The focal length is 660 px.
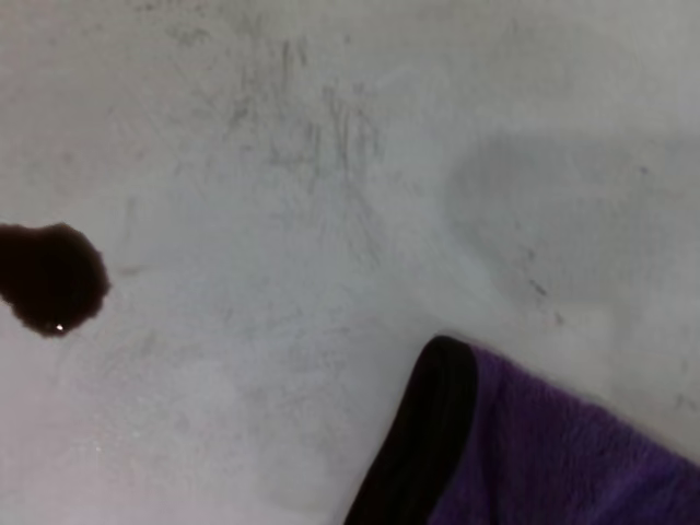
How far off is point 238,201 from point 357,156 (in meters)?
0.04

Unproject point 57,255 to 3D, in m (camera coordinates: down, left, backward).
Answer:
(-0.002, 0.081, -0.180)

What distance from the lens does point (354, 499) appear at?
181mm

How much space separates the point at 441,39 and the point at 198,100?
0.07 meters

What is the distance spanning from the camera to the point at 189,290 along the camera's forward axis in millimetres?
183

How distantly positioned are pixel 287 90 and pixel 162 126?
0.04 m

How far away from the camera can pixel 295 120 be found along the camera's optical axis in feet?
0.63

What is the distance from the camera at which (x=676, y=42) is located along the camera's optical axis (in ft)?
0.68

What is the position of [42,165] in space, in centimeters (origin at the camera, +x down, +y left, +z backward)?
(-2.7, 8.6, -18.3)

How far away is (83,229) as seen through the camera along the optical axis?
182mm

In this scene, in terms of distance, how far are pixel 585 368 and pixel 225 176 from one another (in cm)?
11.6

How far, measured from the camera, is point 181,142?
0.614 feet

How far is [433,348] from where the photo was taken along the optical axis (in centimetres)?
18.6

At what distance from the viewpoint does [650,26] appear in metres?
0.20

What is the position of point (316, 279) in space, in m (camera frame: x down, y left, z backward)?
(0.004, 0.012, -0.187)

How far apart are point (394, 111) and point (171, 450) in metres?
0.11

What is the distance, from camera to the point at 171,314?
0.18 meters

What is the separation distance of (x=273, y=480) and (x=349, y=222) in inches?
2.92
